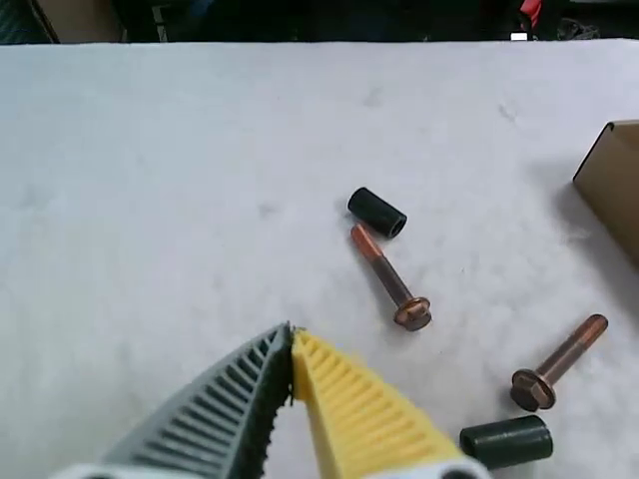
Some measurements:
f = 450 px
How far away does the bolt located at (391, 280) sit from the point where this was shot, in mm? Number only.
262
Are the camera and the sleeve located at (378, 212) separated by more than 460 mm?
no
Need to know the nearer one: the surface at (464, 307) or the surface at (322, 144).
surface at (464, 307)
